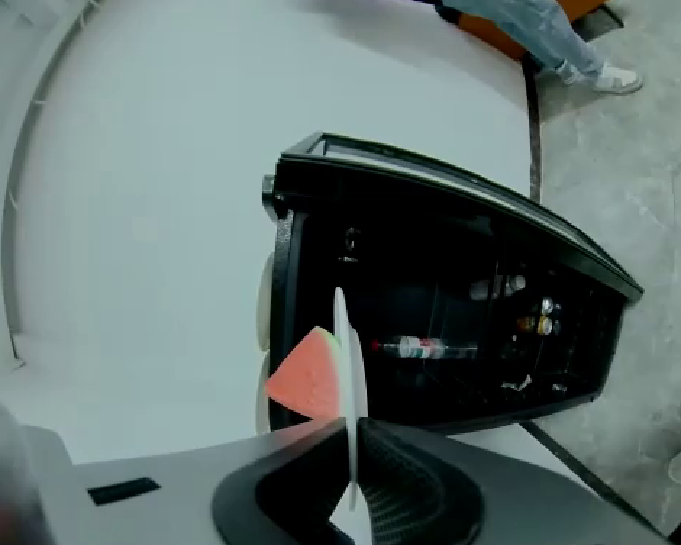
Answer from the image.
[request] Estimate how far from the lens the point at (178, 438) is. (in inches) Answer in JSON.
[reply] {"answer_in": 19}
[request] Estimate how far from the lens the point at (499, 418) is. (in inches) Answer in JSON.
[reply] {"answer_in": 12}
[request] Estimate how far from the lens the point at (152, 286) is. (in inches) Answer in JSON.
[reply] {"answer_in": 24}
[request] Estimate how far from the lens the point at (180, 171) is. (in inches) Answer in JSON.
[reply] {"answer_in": 24}
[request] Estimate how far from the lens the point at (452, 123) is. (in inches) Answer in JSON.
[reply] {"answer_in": 28}
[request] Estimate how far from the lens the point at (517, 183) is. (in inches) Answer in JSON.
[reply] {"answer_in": 30}
